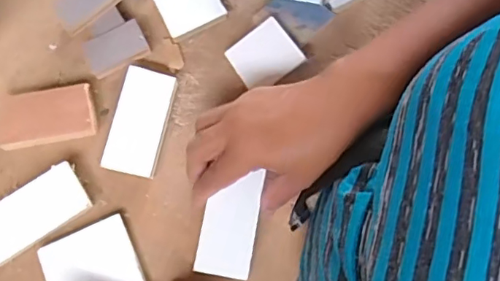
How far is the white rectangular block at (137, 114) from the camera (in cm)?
45.5
